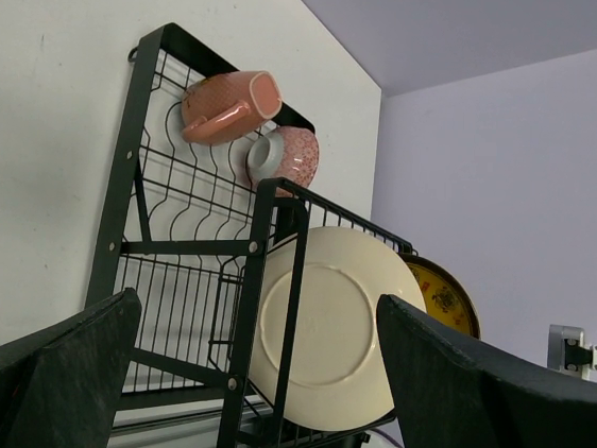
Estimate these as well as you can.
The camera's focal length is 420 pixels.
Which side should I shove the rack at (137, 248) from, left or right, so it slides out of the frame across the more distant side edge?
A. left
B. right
A. left
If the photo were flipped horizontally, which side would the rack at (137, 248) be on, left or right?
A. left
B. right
B. right
